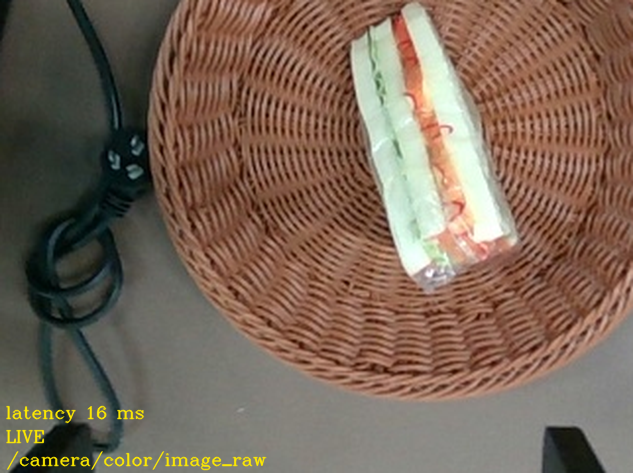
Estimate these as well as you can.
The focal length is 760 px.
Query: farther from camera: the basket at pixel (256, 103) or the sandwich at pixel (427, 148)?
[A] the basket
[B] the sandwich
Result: A
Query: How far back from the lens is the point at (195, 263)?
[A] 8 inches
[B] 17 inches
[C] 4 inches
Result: B
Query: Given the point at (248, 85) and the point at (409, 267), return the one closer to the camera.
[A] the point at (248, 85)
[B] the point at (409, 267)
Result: B
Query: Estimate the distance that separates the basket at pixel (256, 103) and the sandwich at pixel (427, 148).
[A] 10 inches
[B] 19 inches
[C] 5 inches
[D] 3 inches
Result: C
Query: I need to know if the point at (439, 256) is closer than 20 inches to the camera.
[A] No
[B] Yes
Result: B
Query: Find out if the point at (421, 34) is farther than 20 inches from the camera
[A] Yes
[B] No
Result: B
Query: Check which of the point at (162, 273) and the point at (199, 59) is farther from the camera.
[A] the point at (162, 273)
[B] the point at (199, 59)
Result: A
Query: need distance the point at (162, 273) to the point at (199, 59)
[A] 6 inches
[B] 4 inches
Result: A
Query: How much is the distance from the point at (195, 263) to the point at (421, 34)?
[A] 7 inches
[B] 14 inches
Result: A
